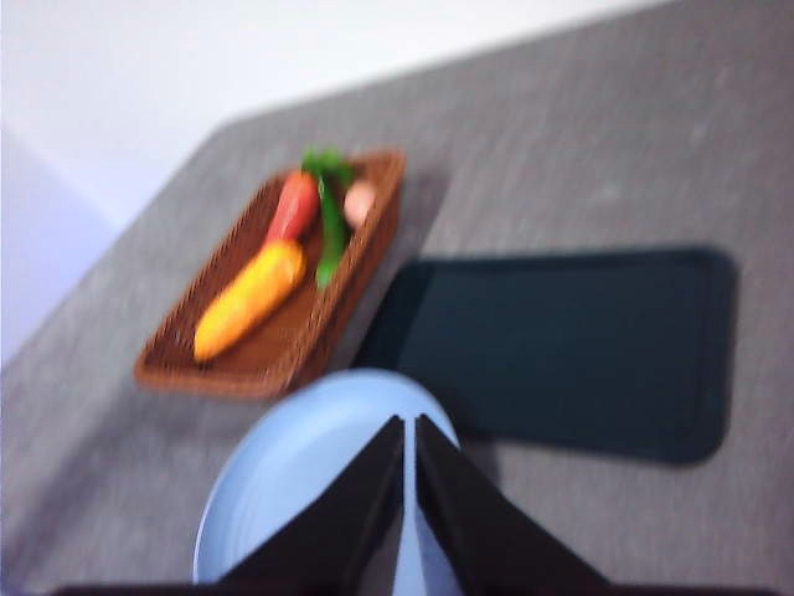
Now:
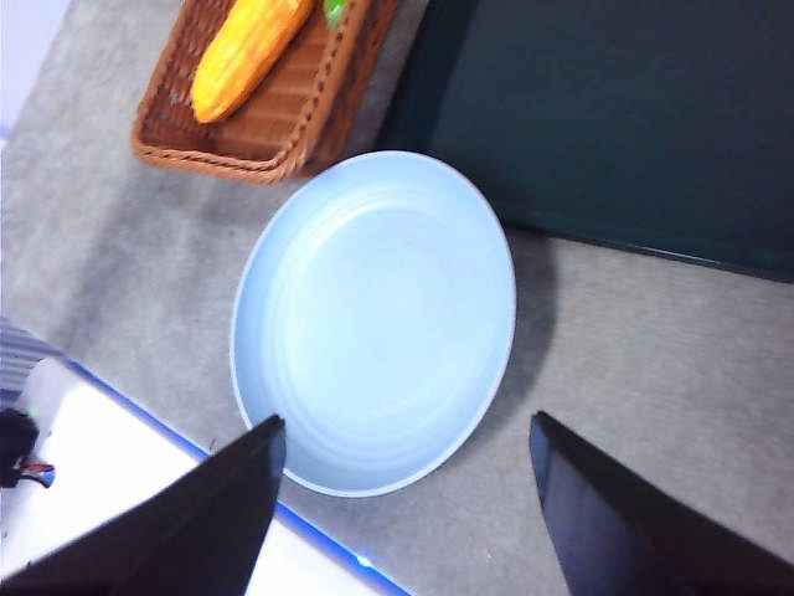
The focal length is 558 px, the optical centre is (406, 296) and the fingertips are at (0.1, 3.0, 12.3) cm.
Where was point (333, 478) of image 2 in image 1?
out of view
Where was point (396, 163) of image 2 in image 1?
[369, 379]
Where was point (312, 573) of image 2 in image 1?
out of view
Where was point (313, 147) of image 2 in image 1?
[299, 369]
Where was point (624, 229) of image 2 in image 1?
[549, 432]
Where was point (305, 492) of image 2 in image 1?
out of view
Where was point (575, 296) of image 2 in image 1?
[515, 486]
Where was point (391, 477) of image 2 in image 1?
out of view
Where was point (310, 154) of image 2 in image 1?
[296, 375]
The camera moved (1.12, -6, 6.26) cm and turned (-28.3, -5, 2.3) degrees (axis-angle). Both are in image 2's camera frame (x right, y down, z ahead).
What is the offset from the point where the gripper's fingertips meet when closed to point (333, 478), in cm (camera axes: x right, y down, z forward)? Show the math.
In image 1: out of view, so can't triangulate
Depth ≈ 30.6 cm
Right of the camera = (x − centre x) × depth / focal length = (333 − 406) × 30.6 / 558 = -4.0 cm
Down from the camera = (y − centre y) × depth / focal length = (478 − 296) × 30.6 / 558 = 10.0 cm
Offset = (right, down, depth) − fingertips = (-4.0, 10.0, 30.6) − (0.1, 3.0, 12.3) = (-4.1, 7.0, 18.3) cm
Between the fingers? no
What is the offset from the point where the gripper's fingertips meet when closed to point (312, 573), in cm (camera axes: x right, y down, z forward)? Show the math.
In image 1: out of view, so can't triangulate
Depth ≈ 32.0 cm
Right of the camera = (x − centre x) × depth / focal length = (312 − 406) × 32.0 / 558 = -5.4 cm
Down from the camera = (y − centre y) × depth / focal length = (573 − 296) × 32.0 / 558 = 15.9 cm
Offset = (right, down, depth) − fingertips = (-5.4, 15.9, 32.0) − (0.1, 3.0, 12.3) = (-5.5, 12.9, 19.7) cm
Between the fingers? no
